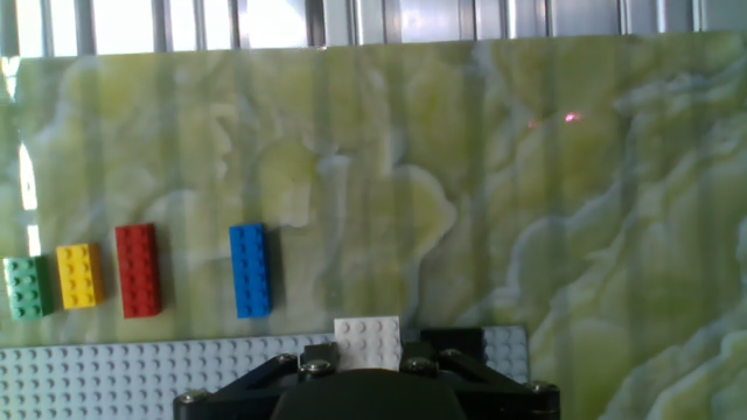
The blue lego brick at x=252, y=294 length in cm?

4.7 cm.

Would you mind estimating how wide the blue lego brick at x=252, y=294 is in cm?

1.6 cm.

